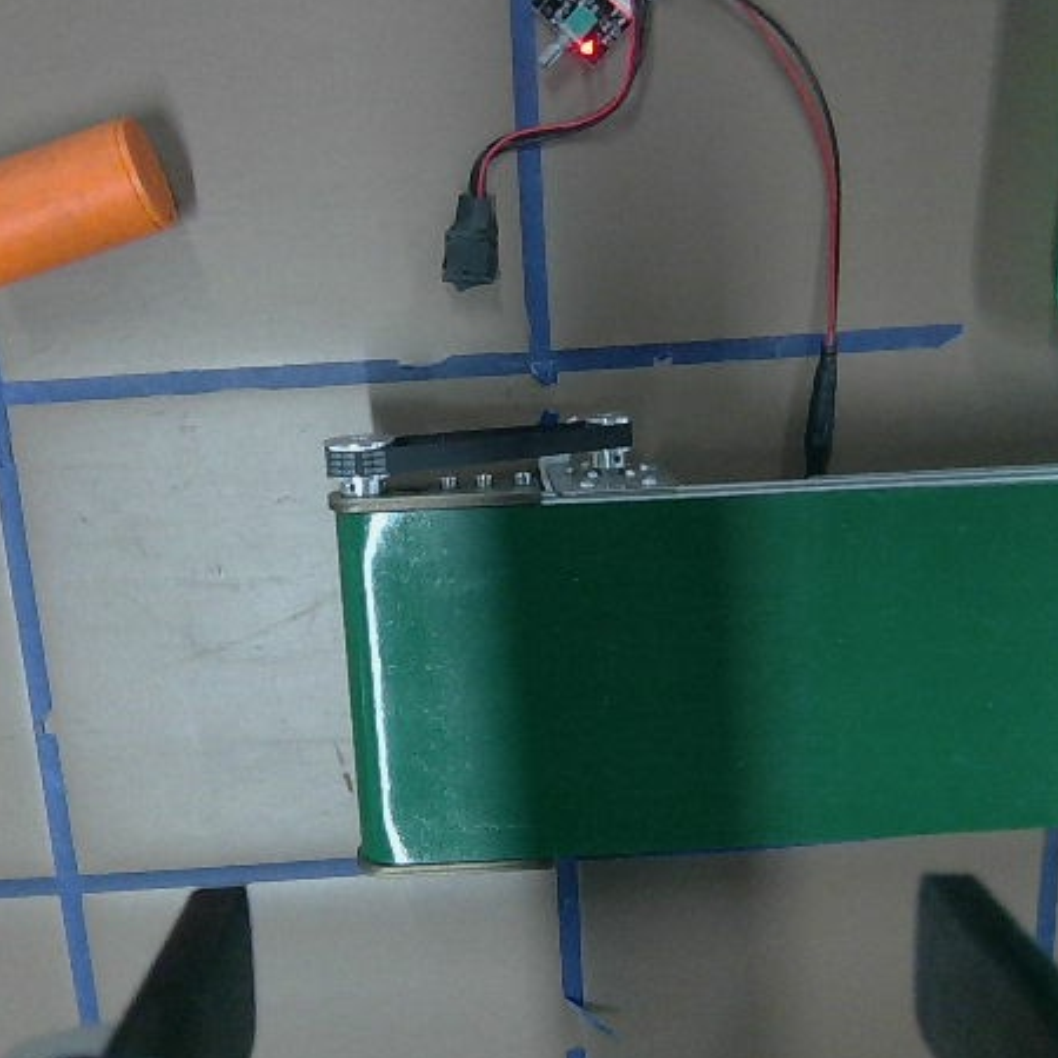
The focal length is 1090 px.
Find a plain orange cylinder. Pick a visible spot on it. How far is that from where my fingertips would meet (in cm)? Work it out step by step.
Where the fingertips would meet: pixel (575, 903), depth ≈ 16.0 cm
Plain orange cylinder: pixel (31, 212), depth ≈ 41.8 cm
Forward = object depth - fingertip depth = 41.8 - 16.0 = 25.8 cm
Right of the fingertips ≈ -18.8 cm
Down from the fingertips ≈ -17.2 cm
Straight-line distance = √(forward² + right² + down²) = √(25.8² + (-18.8)² + (-17.2)²) = 36.3 cm
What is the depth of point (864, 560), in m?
0.42
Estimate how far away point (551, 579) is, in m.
0.42
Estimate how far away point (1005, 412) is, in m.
0.48
